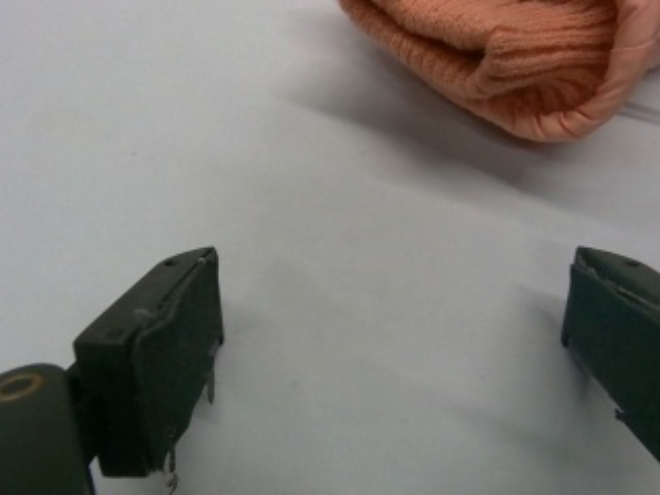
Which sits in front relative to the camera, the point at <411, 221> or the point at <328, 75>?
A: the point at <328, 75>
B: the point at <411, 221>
B
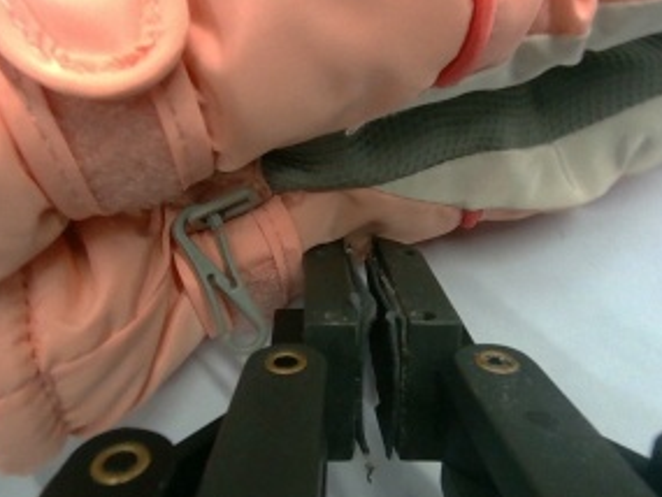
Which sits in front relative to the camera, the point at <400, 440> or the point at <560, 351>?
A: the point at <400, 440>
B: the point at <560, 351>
A
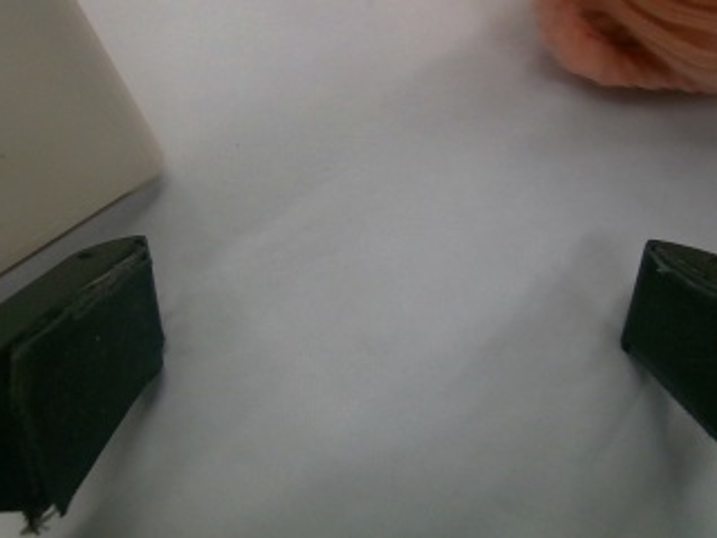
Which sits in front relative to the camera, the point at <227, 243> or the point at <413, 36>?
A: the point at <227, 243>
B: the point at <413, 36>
A
